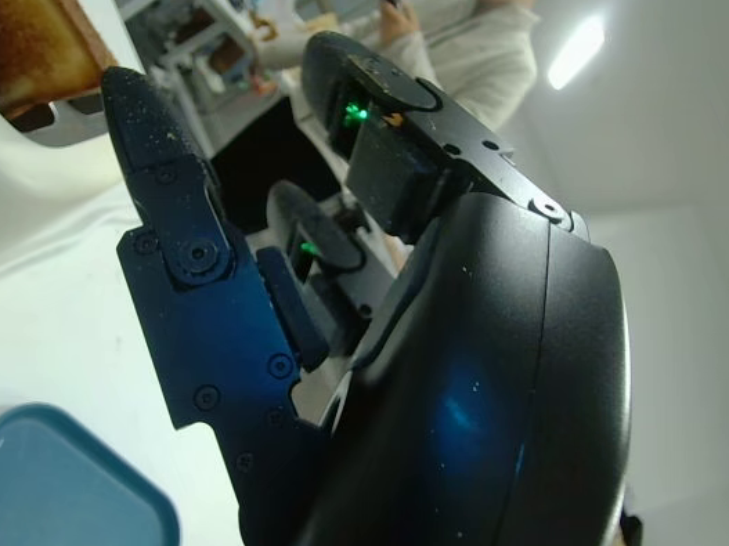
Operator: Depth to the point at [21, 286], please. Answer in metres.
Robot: 0.3 metres
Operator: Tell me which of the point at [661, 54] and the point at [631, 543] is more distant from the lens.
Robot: the point at [661, 54]
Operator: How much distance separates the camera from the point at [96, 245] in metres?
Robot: 0.4 metres
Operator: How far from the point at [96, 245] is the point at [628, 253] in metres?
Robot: 3.6 metres
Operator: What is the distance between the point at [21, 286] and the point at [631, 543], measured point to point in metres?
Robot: 3.3 metres
